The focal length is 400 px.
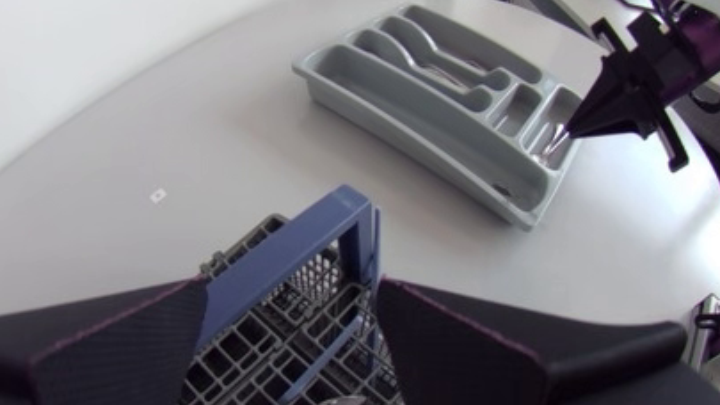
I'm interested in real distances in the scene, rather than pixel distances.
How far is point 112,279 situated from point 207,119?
0.847ft

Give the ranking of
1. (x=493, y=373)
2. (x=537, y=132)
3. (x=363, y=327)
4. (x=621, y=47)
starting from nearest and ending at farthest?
(x=493, y=373), (x=363, y=327), (x=621, y=47), (x=537, y=132)

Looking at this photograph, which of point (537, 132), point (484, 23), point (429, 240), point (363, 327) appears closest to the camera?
point (363, 327)

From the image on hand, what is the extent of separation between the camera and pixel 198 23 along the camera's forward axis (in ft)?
2.13

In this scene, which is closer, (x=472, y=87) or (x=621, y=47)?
(x=621, y=47)

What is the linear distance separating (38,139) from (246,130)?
14.44 inches

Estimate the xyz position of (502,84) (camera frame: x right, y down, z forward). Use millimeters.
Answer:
(208, -165, 537)

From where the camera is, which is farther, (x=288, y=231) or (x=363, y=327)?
(x=363, y=327)

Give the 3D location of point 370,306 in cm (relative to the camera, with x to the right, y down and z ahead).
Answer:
(0.8, 6.3, 23.9)

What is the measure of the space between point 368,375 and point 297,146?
1.086 feet

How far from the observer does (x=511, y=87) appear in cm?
51.3

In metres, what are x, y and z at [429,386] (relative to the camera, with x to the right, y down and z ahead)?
(0.016, 0.038, 0.078)

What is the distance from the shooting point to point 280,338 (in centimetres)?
22.3

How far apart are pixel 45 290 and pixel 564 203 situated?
0.62 metres

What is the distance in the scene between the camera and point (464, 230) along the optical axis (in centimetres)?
42.5

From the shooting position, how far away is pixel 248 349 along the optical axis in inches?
8.62

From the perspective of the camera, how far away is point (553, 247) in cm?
41.4

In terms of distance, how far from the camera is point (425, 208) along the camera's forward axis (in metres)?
0.44

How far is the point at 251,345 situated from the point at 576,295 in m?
0.34

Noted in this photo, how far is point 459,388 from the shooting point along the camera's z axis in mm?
67

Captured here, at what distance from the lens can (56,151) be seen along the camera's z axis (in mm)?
471

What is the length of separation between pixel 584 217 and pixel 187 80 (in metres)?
0.60

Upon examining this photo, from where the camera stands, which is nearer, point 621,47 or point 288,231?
point 288,231
